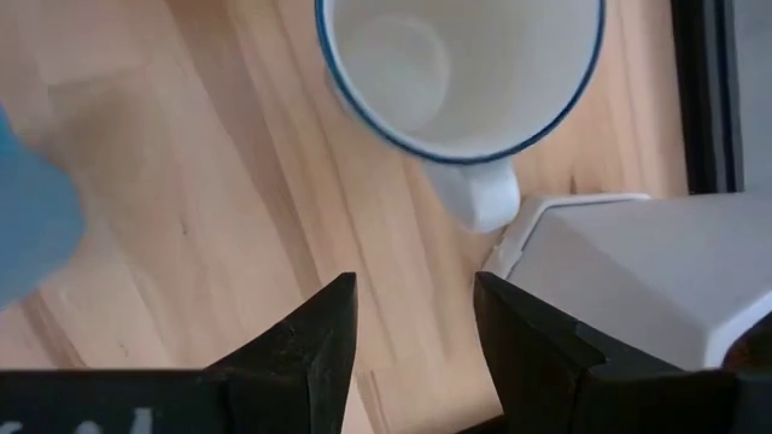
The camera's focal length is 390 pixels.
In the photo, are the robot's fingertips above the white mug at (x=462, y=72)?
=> No.
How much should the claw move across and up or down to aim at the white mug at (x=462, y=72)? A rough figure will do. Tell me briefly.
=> About 3 centimeters right and 6 centimeters up.
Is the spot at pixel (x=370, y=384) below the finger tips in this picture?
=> Yes.
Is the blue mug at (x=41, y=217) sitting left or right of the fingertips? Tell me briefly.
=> The blue mug at (x=41, y=217)? left.
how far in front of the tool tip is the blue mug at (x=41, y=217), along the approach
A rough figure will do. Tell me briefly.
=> Looks like 8 centimeters.
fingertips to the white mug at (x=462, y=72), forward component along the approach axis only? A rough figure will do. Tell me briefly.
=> I'd say 13 centimeters.
